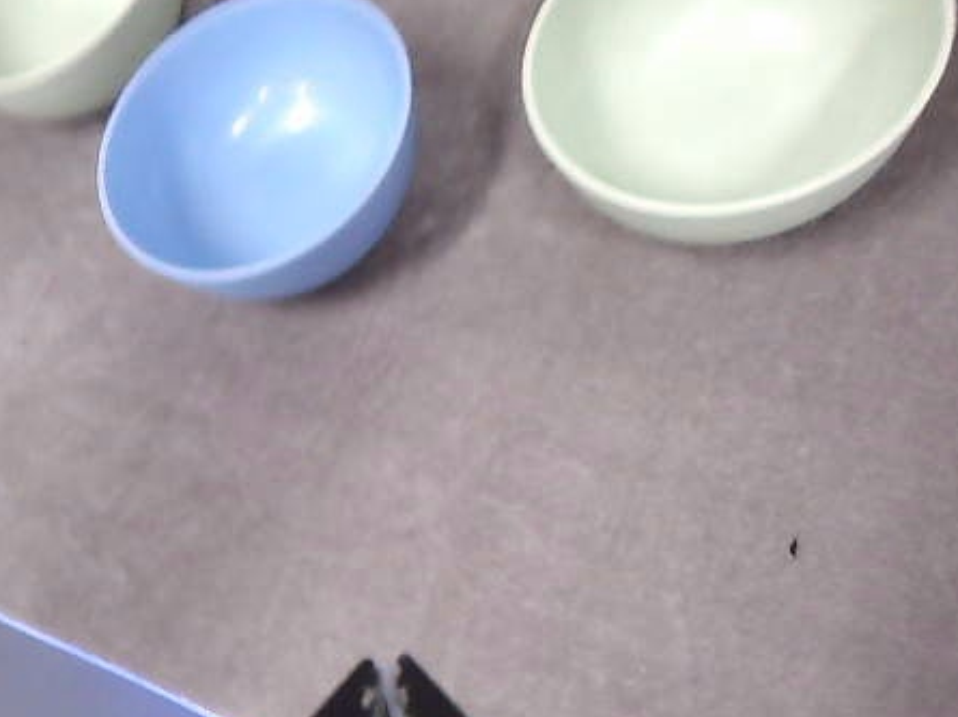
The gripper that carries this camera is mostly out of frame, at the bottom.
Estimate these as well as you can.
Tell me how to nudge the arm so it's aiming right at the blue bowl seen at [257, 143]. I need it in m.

Left by 0.058 m; up by 0.062 m

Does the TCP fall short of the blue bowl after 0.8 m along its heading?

No

